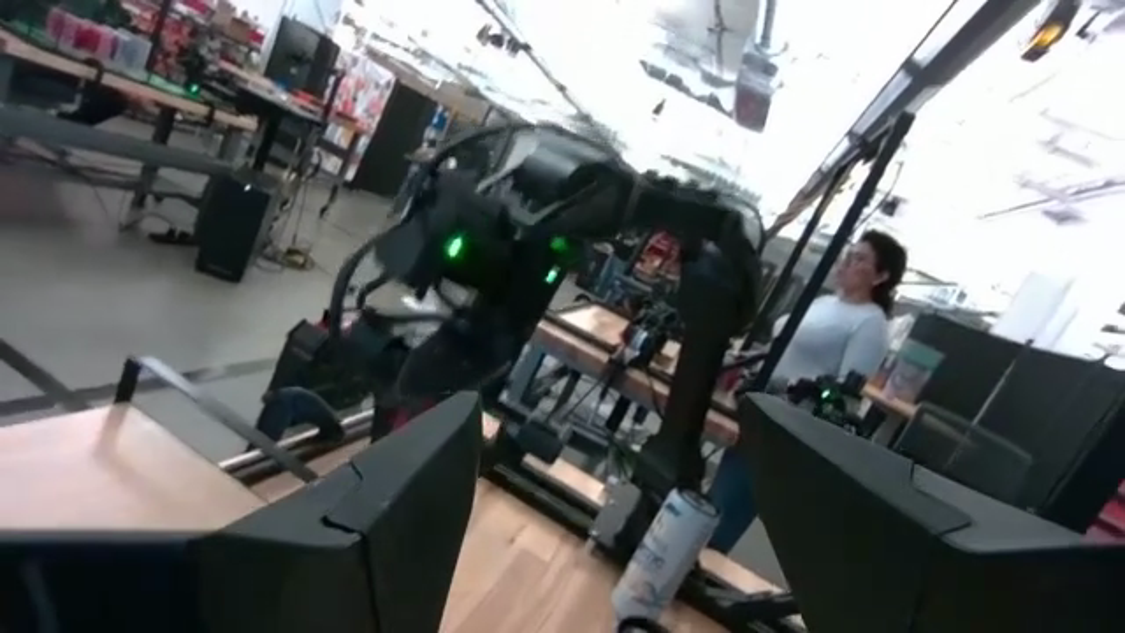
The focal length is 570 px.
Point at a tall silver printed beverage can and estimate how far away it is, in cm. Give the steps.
Pixel: (677, 535)
Opposite edges: (638, 545), (685, 573)
Apparent span = √((685 - 638)² + (573 - 545)²) = 55 px
Real span ≈ 5.5 cm
Distance from the camera = focal length × real span / apparent span = 570 × 5.5 / 55 = 57.0 cm
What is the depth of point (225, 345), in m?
2.61
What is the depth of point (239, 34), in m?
4.09
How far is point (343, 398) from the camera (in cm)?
243.2
